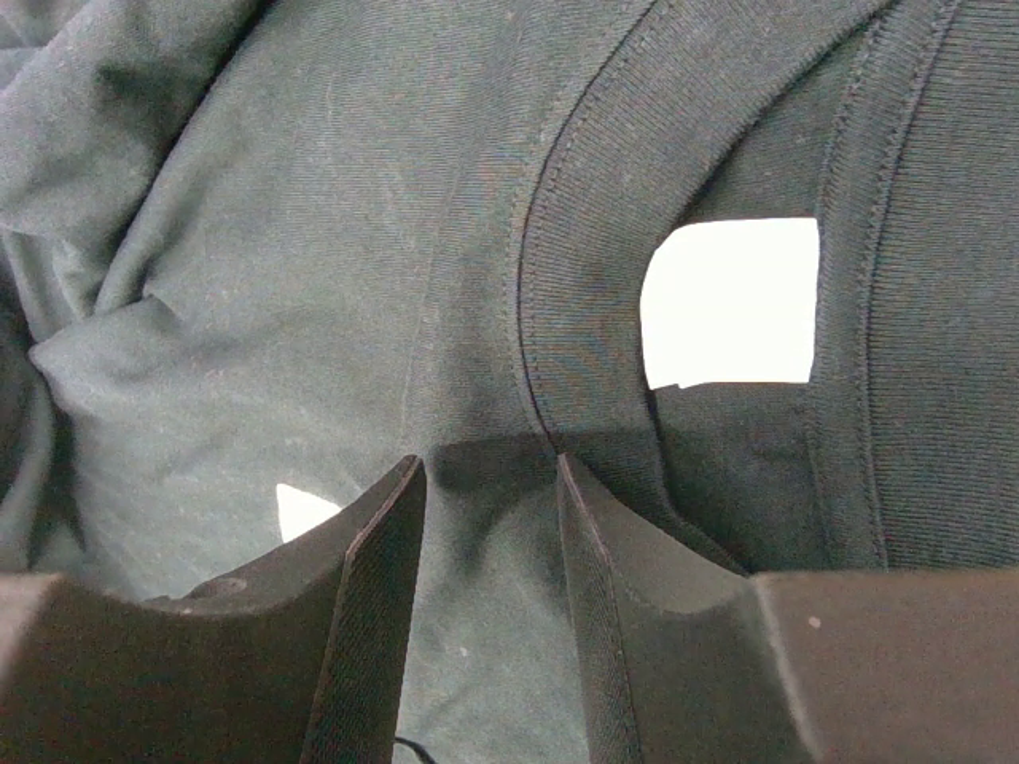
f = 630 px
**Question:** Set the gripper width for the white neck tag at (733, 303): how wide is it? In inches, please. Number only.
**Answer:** 1.2

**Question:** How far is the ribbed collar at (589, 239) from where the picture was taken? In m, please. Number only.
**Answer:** 0.123

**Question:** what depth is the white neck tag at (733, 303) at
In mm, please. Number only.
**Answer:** 115

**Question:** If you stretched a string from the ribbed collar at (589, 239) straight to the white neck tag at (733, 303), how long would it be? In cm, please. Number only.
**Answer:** 3.0

